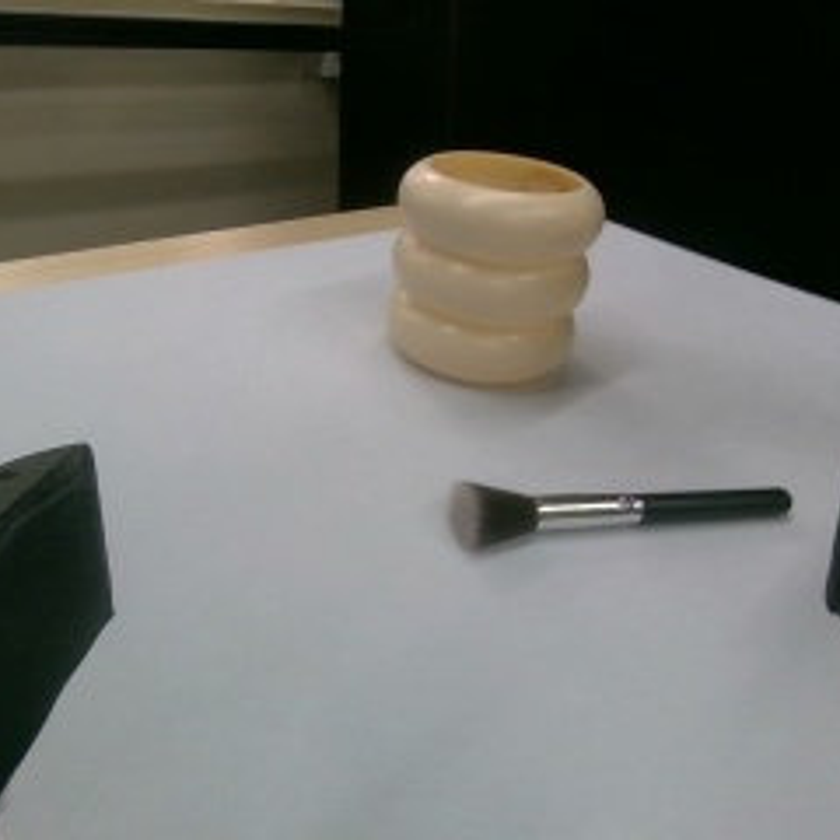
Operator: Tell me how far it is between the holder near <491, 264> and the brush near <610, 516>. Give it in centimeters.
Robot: 13.2 centimeters
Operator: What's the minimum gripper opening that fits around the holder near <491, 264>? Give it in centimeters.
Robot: 9.5 centimeters
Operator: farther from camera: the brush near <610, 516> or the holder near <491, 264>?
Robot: the holder
